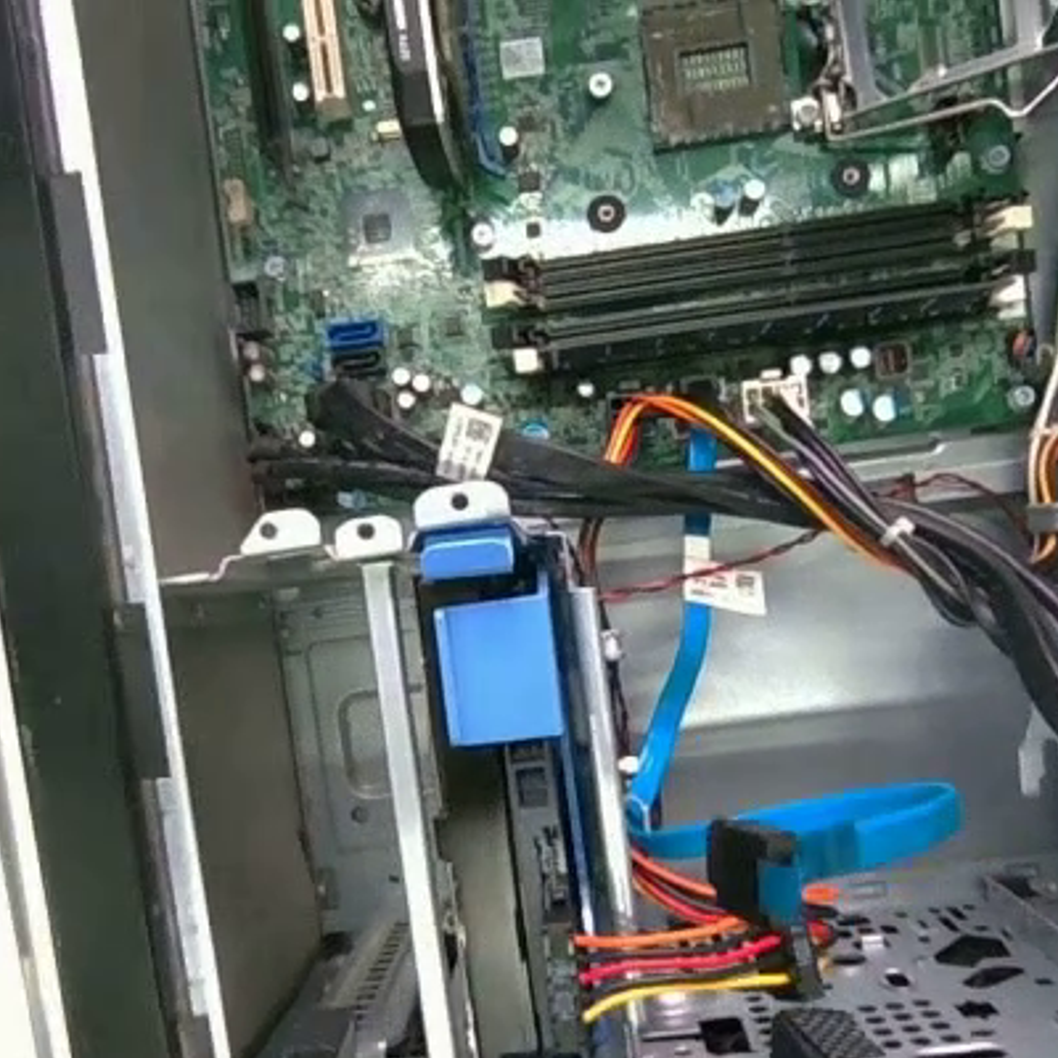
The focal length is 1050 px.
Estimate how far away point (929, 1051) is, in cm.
24.4
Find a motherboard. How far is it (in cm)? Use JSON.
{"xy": [532, 207], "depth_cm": 32.5}
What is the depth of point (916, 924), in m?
0.324
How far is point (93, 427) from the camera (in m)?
0.184
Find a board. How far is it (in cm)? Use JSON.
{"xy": [337, 234], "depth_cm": 32.9}
